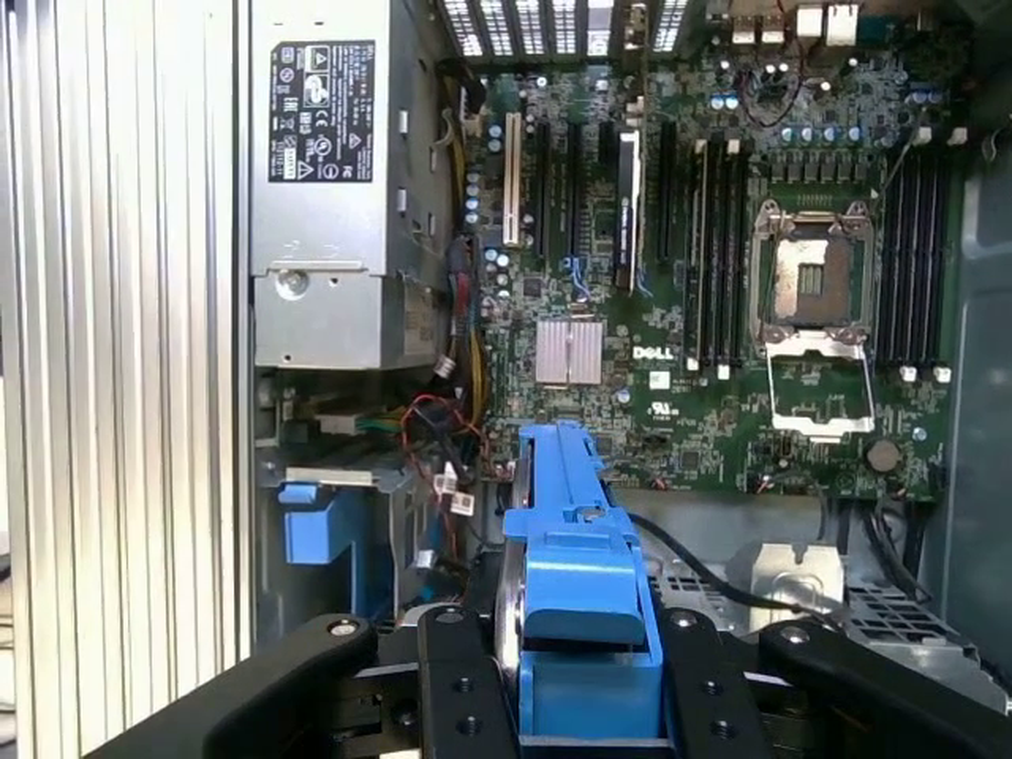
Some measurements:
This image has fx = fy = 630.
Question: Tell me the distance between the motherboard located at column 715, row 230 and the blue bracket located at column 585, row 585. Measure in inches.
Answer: 14.5

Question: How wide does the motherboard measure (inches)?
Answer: 12.4

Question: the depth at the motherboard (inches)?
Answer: 16.4

